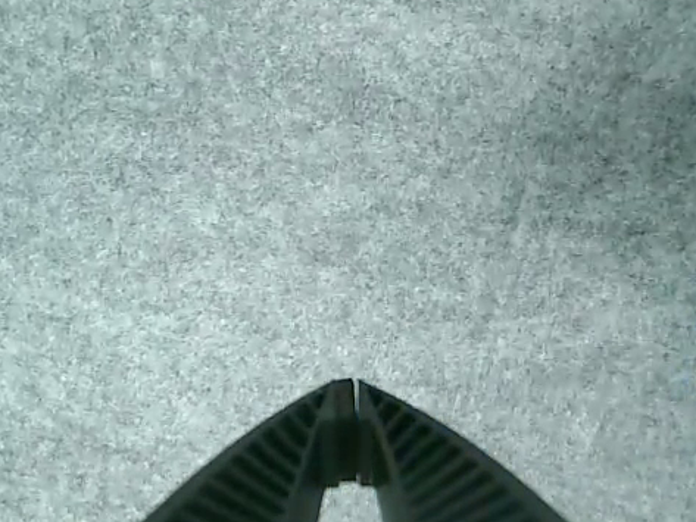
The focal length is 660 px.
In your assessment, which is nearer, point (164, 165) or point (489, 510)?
point (489, 510)

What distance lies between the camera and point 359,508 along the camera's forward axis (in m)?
0.253

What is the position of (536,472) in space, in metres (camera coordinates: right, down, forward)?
(0.070, 0.079, 0.240)

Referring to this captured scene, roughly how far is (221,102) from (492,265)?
0.112 m

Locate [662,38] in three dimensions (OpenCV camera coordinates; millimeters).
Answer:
(104, -73, 216)

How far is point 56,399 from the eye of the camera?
266 millimetres

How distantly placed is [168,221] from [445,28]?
0.120 m

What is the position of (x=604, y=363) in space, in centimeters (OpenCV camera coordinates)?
(9.2, 3.7, 23.3)

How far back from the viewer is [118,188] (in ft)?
0.823

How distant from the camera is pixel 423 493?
9.7cm

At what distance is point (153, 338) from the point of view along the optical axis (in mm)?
257

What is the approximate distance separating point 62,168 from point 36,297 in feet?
0.166

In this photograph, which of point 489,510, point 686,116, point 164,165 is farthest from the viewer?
point 164,165

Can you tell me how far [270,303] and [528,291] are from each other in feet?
0.311

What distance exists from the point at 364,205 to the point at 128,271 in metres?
0.092

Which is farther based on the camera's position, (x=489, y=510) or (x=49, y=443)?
(x=49, y=443)

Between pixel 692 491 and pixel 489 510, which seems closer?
pixel 489 510

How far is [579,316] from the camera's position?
23.2 centimetres

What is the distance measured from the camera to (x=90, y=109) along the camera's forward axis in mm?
248

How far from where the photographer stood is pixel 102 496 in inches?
10.58

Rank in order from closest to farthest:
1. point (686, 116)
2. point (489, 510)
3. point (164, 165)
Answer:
point (489, 510) → point (686, 116) → point (164, 165)

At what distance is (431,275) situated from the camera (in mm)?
237

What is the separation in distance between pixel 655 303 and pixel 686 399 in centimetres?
3.7
